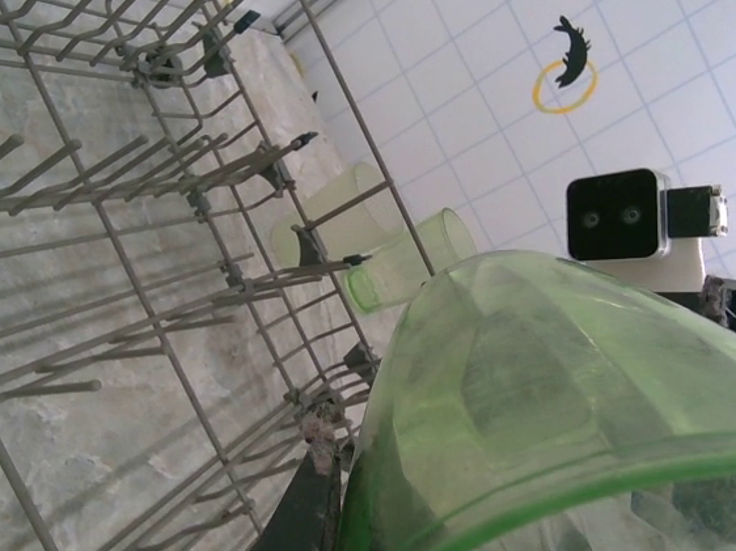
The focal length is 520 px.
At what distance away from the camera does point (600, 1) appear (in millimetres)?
649

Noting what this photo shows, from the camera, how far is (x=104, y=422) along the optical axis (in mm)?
297

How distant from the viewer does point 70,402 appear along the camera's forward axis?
0.936 feet

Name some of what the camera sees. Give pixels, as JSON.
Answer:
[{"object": "held cup", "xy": [559, 399]}]

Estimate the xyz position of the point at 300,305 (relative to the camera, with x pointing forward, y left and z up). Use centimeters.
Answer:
(51.0, 6.7, -3.0)

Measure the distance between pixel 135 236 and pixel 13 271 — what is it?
0.312 ft

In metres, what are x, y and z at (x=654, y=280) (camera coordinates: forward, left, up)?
(0.239, -0.131, -0.002)

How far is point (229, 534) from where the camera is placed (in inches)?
13.28

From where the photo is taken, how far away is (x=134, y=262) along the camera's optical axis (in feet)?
1.188

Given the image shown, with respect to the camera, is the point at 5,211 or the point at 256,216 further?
the point at 256,216

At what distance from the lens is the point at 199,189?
394 mm

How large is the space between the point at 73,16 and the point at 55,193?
0.176 meters

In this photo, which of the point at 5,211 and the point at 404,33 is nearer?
the point at 5,211

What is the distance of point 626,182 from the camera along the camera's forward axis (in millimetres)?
240

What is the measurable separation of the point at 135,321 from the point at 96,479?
0.347ft

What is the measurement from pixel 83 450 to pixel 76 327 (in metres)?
0.074

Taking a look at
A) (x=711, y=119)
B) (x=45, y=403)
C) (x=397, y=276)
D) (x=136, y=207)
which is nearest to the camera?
(x=45, y=403)

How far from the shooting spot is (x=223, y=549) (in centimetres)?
32.9
